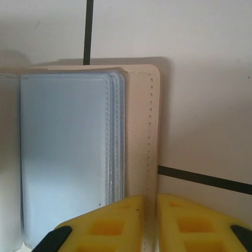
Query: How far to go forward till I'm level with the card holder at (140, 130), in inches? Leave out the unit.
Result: 0.3
